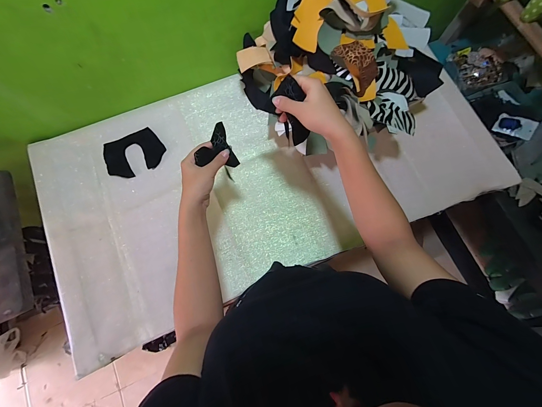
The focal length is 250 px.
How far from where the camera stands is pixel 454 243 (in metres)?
1.25

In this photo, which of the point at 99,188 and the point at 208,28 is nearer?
the point at 208,28

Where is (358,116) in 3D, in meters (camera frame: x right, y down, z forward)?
(0.177, -0.178, 0.508)

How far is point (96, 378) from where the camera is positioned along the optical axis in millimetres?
1211

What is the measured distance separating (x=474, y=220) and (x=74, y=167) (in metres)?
1.46

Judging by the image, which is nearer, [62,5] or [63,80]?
[62,5]

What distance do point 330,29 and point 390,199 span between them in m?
0.42

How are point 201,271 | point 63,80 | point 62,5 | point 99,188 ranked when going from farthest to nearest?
point 99,188, point 63,80, point 62,5, point 201,271

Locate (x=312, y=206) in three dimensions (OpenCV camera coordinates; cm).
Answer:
(10.9, 0.8, 65.8)

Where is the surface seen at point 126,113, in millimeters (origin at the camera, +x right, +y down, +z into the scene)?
(-419, -259, 721)

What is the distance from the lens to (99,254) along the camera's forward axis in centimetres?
62.3

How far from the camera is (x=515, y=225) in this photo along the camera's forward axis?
765 mm

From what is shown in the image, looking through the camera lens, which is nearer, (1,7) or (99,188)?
(1,7)

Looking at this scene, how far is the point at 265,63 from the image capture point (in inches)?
24.15

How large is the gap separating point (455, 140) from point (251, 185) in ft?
1.93

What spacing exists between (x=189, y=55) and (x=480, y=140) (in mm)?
810

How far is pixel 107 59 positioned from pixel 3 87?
227mm

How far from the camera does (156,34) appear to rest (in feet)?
1.83

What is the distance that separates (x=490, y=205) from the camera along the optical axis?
827 mm

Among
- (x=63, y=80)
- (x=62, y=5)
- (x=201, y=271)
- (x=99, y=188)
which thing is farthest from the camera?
(x=99, y=188)

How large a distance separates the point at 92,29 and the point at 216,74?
0.946ft

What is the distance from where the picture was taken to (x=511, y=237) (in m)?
0.80

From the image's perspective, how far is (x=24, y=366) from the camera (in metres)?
1.23
